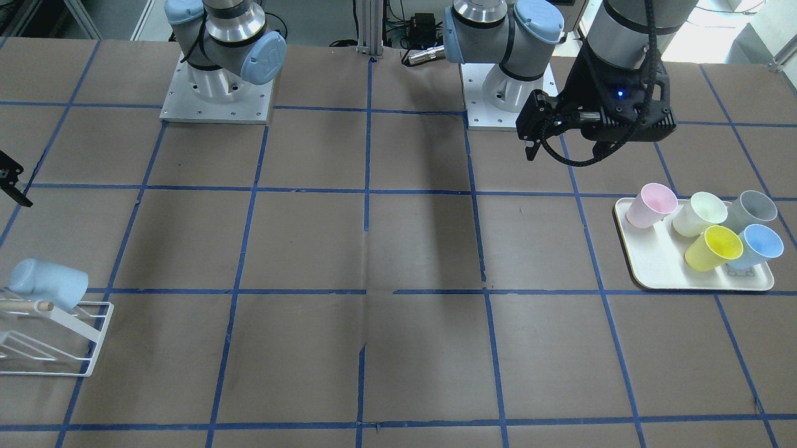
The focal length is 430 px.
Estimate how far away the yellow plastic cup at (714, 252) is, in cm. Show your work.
Edges: (695, 271), (734, 232)
Real span ~ 10.5 cm
Span in the image = sqrt((734 - 695)**2 + (271 - 232)**2) = 55 px
Distance from the camera = focal length * real span / span in the image = 430 * 10.5 / 55 = 82.1 cm
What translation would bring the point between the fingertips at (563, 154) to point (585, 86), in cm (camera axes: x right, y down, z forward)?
-2.5, -4.9, -12.8
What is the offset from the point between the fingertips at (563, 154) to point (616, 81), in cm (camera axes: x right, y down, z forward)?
-0.5, -4.5, -15.3
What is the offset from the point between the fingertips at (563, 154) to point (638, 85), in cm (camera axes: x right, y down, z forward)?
0.8, -3.7, -16.7
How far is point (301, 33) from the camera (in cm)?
227.3
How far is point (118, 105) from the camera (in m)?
1.065
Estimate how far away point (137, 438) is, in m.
0.709
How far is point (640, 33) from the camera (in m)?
0.386
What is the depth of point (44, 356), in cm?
74.2
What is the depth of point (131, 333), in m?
0.795
